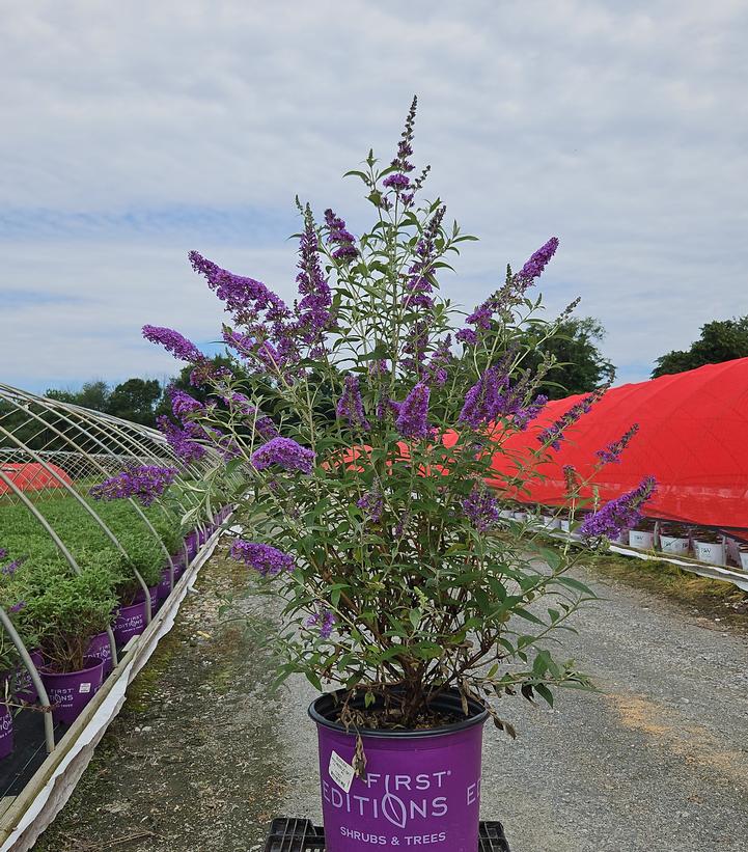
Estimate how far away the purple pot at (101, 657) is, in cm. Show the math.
Edges: (107, 632), (103, 679)
Physical size ~ 33.6 cm
Size in the image = sqrt((107 - 103)**2 + (679 - 632)**2) = 47 px
Focal length ~ 770 px
Distance from the camera = focal length * physical size / size in the image = 770 * 33.6 / 47 = 550.5 cm
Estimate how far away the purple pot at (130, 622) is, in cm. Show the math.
Edges: (121, 607), (121, 648)
Physical size ~ 36.9 cm
Size in the image = 648 - 607 = 41 px
Distance from the camera = focal length * physical size / size in the image = 770 * 36.9 / 41 = 693.0 cm
